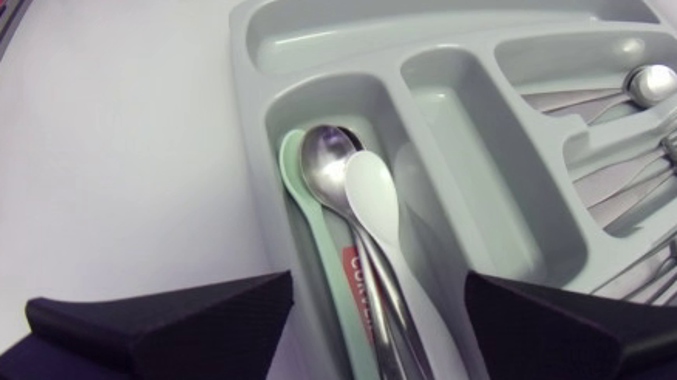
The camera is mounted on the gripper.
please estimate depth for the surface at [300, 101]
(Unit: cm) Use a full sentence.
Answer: The estimated depth of the surface at [300, 101] from the camera is 16.5 cm.
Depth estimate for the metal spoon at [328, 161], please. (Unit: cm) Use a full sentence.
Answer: The estimated depth of the metal spoon at [328, 161] from the camera is 15.8 cm.
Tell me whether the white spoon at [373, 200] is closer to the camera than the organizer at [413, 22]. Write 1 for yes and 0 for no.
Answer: 1
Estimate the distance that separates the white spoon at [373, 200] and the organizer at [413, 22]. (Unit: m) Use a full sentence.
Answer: The white spoon at [373, 200] and the organizer at [413, 22] are 0.150 m apart.
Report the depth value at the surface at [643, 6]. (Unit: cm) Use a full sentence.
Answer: Measured from the camera, the surface at [643, 6] is 19.7 cm away.
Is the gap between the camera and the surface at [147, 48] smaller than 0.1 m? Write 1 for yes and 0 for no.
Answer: 0
